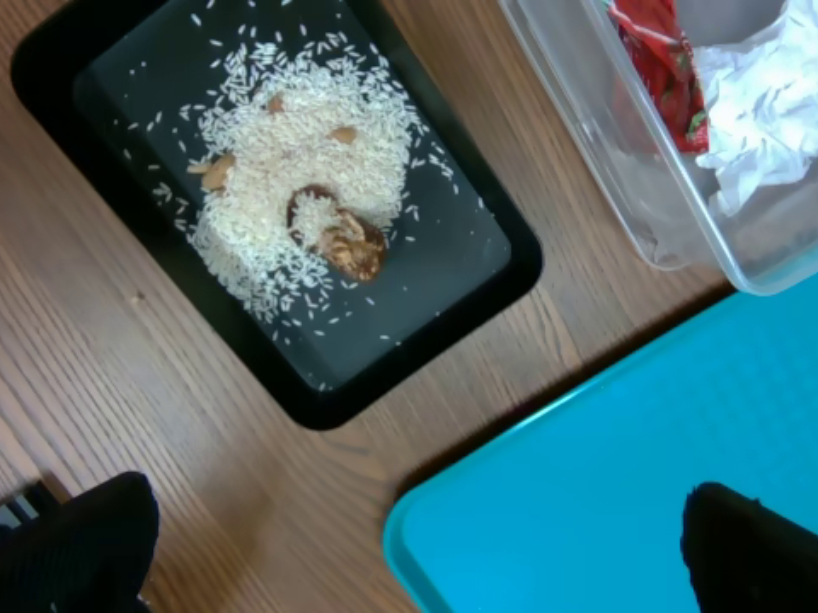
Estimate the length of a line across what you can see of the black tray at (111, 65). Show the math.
Actual size ≈ 19.9 cm
Opposite edges: (160, 262), (410, 51)
Apparent size = sqrt((410 - 160)^2 + (262 - 51)^2) = 327 px
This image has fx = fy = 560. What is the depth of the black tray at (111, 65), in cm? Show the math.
Depth = focal length * actual size / apparent size = 560 * 19.9 / 327 = 34.1 cm
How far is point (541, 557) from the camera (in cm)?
41.7
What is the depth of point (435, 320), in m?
0.37
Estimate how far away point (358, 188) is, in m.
0.34
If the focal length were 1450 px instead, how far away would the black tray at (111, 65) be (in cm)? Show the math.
Depth = focal length * actual size / apparent size = 1450 * 19.9 / 327 = 88.2 cm
